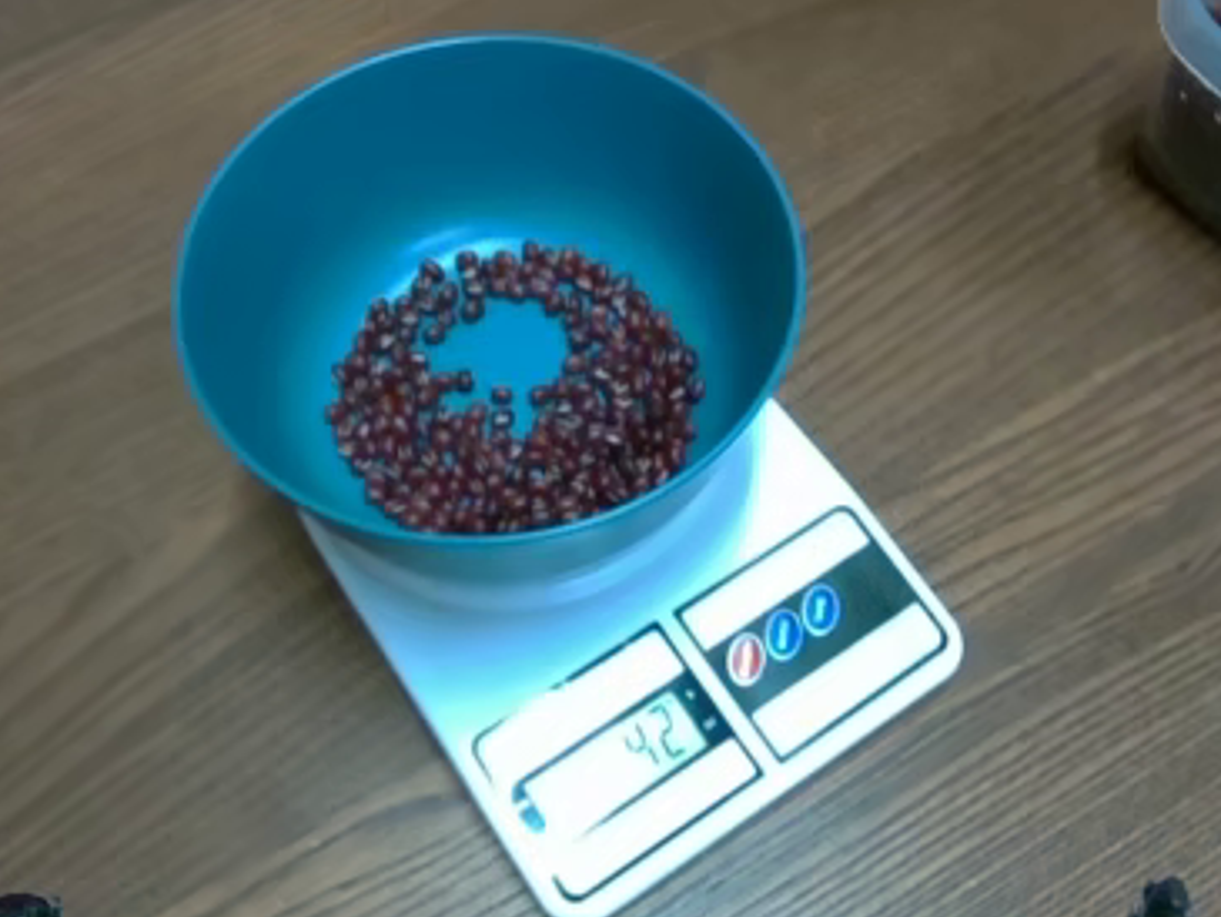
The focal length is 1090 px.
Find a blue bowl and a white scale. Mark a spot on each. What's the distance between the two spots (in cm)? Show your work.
Blue bowl: at (476, 142), depth ≈ 34.6 cm
White scale: at (640, 691), depth ≈ 32.7 cm
Difference in the image plane ≈ 18.0 cm
Depth difference = 34.6 - 32.7 = 1.9 cm
Distance = sqrt(difference in the image plane^2 + depth difference^2) = sqrt(18.0^2 + 1.9^2) = 18.1 cm
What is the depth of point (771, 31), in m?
0.472
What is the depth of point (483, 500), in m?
0.326
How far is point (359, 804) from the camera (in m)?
0.334
